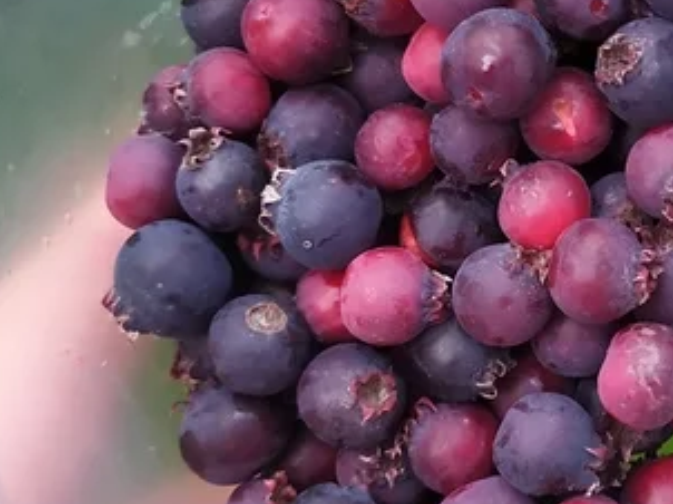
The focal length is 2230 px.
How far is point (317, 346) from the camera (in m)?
0.22
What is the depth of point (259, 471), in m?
0.23
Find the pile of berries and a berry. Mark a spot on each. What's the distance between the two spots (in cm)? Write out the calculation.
Pile of berries: at (589, 241), depth ~ 20.6 cm
Berry: at (170, 282), depth ~ 21.6 cm
Difference in the image plane ~ 4.1 cm
Depth difference = 21.6 - 20.6 = 1.0 cm
Total distance = sqrt(difference in the image plane**2 + depth difference**2) = sqrt(4.1**2 + 1.0**2) = 4.2 cm
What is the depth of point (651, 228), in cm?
21.2
